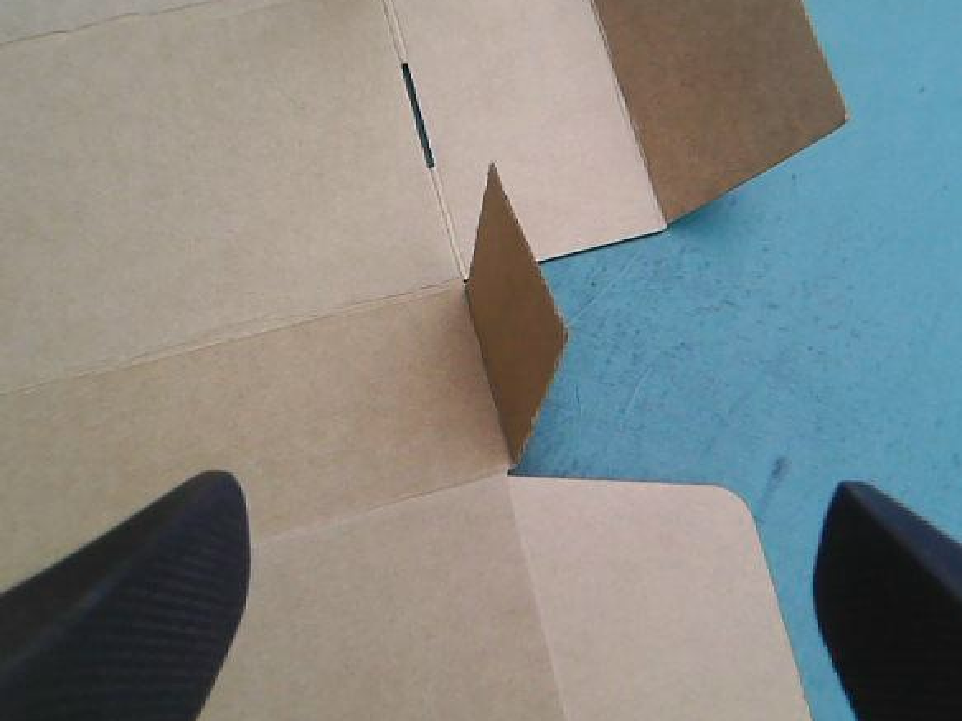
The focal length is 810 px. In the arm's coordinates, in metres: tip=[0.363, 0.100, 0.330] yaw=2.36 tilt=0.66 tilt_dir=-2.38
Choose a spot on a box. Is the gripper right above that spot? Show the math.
Box: pixel (216, 210)
Spot straight below the gripper: (510, 558)
Gap right in the image ~ -0.146 m
Gap up in the image ~ 0.158 m
Image right, in the arm's axes = (cos(yaw), sin(yaw)) = (cos(2.36), sin(2.36)) = (-0.710, 0.704)
Image up, in the arm's axes = (-sin(yaw), cos(yaw)) = (-0.704, -0.710)
Move = gap right * image right + gap up * image up = -0.146 * (-0.710, 0.704) + 0.158 * (-0.704, -0.710) = (-0.008, -0.215) m
Target = tip + move = (0.363, 0.100) + (-0.008, -0.215) = (0.355, -0.115) m
Length of the move = sqrt((-0.008)**2 + (-0.215)**2) = 0.215 m
Lined up (within 0.02 m)? 0.215 >= 0.02, so no
